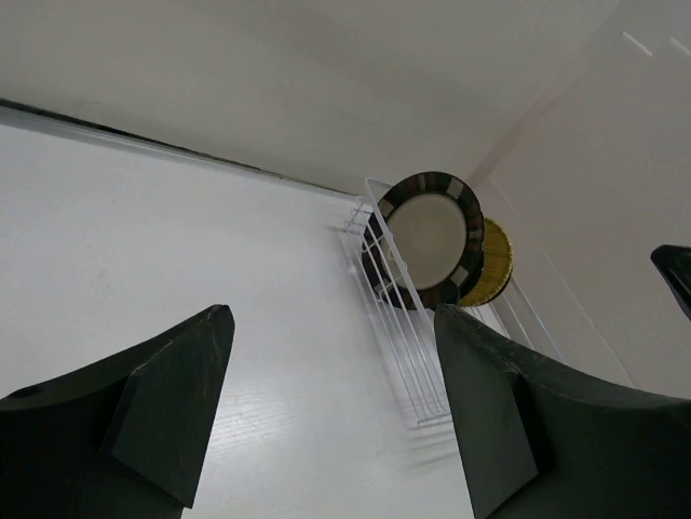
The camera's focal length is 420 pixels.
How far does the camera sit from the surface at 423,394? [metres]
Close to 0.632 m.

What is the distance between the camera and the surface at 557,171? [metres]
I'd estimate 0.873 m.

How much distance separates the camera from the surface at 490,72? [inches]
The depth is 30.8 in.

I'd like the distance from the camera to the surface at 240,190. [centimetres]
68.8 cm, roughly.

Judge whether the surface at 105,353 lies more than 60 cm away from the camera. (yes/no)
No.

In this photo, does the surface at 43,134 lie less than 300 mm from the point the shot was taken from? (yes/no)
No.

